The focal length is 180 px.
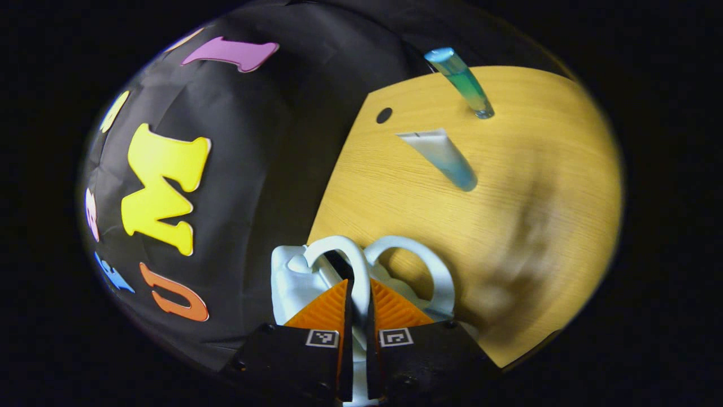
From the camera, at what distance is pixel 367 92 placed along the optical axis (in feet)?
1.631

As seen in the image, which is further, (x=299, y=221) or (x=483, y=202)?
(x=299, y=221)

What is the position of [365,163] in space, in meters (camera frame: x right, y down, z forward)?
(0.012, -0.118, 0.429)

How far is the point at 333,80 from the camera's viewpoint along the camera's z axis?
1.385 ft

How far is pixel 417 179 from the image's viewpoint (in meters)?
0.305

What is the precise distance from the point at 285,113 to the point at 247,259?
1.580ft

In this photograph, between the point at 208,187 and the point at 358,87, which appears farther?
the point at 358,87

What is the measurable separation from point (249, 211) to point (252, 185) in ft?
0.253

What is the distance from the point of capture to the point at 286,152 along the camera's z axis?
1.391ft

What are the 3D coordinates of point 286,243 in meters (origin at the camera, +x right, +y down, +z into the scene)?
(-0.224, 0.129, 0.494)

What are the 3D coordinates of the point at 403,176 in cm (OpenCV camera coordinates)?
(8.1, -6.4, 33.3)

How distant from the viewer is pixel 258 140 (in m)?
0.373

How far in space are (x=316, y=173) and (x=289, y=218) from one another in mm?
166

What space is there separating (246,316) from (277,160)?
65.7 centimetres

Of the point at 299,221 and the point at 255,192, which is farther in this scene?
the point at 299,221

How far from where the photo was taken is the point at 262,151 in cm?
38.6

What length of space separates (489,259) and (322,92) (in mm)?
584

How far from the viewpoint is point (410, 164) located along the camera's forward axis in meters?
0.325

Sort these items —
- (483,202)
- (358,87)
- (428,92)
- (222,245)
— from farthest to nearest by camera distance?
(358,87) → (222,245) → (428,92) → (483,202)

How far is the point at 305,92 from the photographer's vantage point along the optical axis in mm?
394

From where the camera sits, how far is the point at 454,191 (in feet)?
0.798

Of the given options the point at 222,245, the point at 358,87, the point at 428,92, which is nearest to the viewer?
the point at 428,92

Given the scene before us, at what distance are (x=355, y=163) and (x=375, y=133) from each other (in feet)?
0.345
